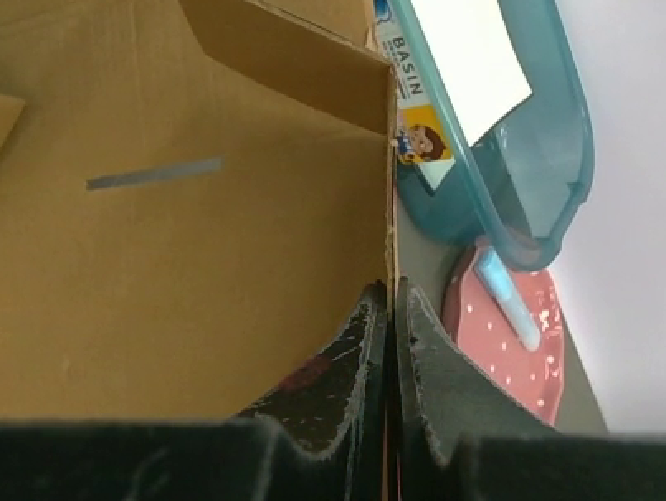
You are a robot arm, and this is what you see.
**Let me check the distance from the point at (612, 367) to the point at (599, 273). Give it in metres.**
About 0.132 metres.

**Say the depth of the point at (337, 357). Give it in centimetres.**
I'd say 10.0 centimetres.

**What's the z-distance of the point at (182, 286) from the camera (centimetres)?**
Roughly 21.9 centimetres.

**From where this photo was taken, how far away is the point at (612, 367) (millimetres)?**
737 millimetres from the camera.

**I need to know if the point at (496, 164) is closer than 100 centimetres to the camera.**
Yes.

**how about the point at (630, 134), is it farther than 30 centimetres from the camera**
Yes.

